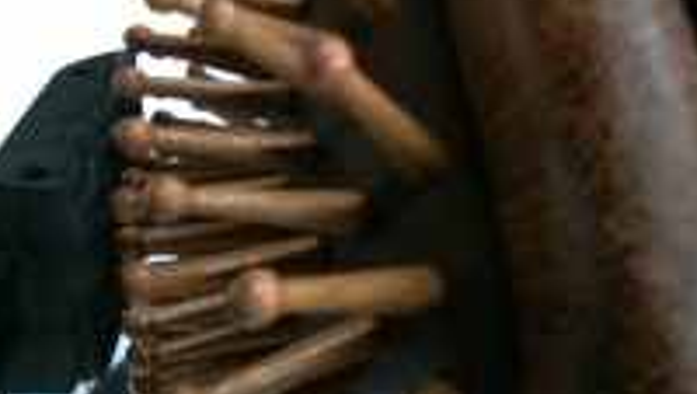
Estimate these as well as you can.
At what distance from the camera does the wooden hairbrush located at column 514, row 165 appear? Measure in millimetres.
60 mm.
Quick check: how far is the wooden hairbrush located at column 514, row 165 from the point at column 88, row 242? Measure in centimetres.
5.2 cm.
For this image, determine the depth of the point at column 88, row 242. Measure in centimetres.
8.8 cm.
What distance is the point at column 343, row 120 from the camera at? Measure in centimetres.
8.2 cm.
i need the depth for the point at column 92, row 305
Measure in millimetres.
89 mm.
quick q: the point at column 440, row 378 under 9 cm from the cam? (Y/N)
Y.
